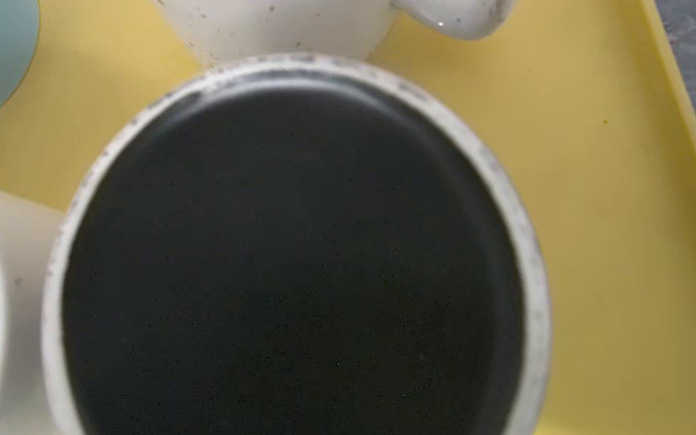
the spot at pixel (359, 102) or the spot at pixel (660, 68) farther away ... The spot at pixel (660, 68).
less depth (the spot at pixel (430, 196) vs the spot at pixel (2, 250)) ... The spot at pixel (430, 196).
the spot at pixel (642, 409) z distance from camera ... 15.6 cm.
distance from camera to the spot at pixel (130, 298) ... 7.6 cm.
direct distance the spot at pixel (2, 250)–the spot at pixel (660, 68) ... 18.9 cm.
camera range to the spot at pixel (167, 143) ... 8.2 cm.
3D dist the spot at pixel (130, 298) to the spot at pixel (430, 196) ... 5.1 cm.
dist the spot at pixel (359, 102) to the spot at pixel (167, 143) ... 3.3 cm.
